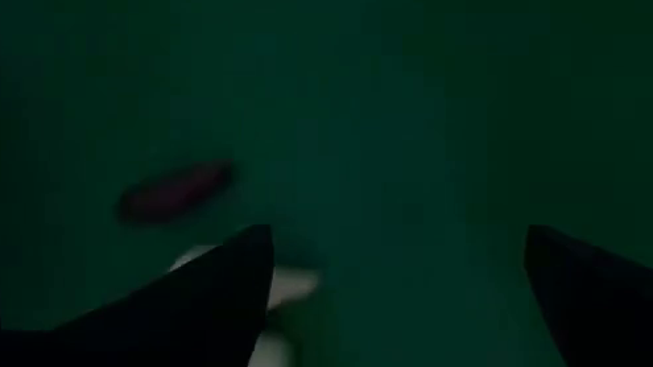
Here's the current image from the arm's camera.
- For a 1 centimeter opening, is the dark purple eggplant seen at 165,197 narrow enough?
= no
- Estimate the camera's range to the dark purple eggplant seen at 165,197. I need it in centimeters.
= 21.5
